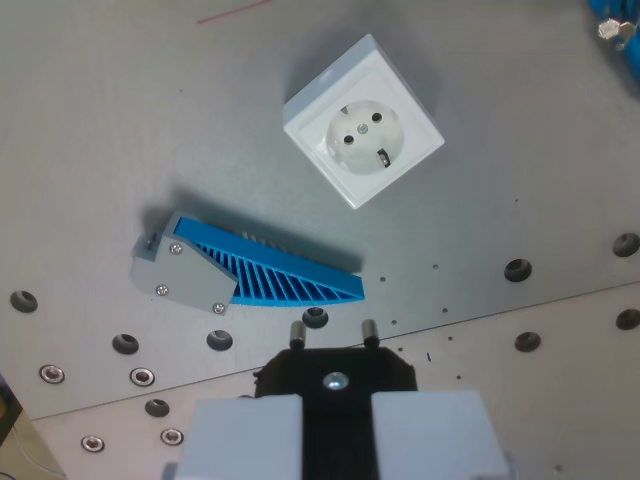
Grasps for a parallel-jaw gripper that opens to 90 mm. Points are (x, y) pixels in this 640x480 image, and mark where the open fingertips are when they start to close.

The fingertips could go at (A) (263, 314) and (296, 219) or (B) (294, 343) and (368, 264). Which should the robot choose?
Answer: A

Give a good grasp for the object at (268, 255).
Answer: [[235, 308], [267, 230]]

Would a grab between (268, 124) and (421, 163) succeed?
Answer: Yes

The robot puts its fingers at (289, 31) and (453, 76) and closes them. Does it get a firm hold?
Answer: No

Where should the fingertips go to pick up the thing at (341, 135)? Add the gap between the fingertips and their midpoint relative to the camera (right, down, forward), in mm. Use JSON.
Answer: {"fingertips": [[303, 166], [422, 70]], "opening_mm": 83, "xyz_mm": [22, -73, 336]}

